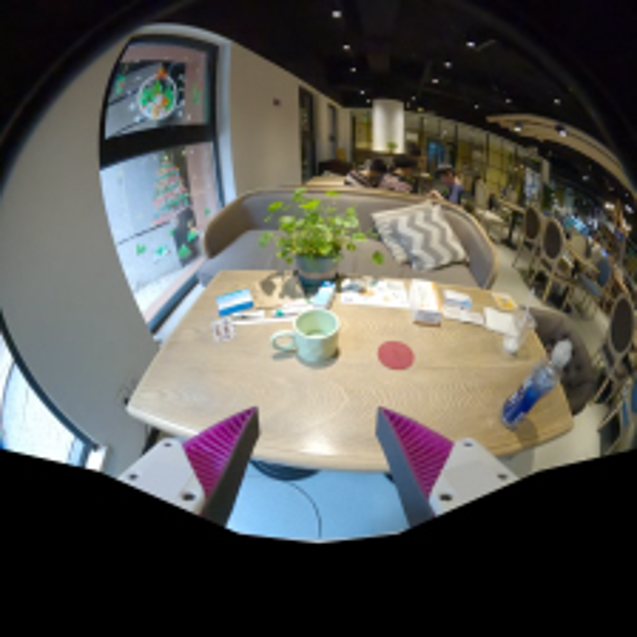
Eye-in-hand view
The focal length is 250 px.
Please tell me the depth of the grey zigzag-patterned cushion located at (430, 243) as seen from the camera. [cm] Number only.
136.2

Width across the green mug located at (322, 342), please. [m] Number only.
0.109

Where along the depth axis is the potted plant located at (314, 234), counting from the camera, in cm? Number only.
66.9

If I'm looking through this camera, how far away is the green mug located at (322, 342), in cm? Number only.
52.1

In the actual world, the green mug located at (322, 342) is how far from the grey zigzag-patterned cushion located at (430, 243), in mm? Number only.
1186

